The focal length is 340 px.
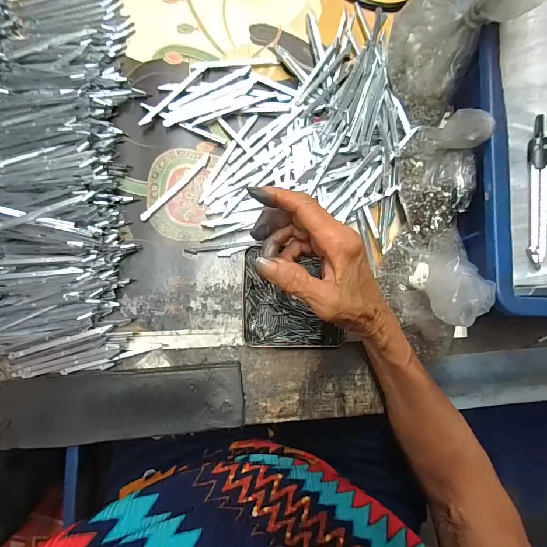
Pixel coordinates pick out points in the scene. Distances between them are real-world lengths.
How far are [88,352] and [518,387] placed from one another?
1.336ft

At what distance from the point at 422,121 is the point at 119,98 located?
0.299 m

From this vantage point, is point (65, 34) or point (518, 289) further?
point (65, 34)

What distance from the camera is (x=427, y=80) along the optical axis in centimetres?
32.0

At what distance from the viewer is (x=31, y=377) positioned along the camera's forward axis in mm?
303

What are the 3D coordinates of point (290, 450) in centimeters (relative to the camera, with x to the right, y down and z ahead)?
(1.9, 20.3, 37.9)

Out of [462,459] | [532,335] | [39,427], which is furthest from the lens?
[532,335]

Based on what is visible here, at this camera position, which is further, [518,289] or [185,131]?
[185,131]

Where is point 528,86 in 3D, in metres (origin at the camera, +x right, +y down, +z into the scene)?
(0.203, -0.148, 0.277)

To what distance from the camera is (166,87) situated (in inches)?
13.62

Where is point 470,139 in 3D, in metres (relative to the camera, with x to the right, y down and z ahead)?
(0.152, -0.103, 0.267)

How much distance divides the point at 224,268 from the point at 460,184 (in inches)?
8.73

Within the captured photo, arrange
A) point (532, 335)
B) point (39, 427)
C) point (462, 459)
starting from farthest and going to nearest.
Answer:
point (532, 335) > point (39, 427) > point (462, 459)

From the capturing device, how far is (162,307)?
0.323m

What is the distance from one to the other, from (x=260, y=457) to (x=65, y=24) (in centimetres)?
47.4

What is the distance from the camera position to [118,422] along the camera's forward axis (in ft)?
0.974

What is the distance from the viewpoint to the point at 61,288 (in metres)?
0.304

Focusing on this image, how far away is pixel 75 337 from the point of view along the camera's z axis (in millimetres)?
304

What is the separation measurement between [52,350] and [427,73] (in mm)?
421

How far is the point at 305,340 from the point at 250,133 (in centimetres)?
21.1

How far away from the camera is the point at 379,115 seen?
13.16 inches

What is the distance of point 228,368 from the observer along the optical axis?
308mm

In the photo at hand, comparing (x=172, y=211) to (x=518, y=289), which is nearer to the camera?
(x=518, y=289)
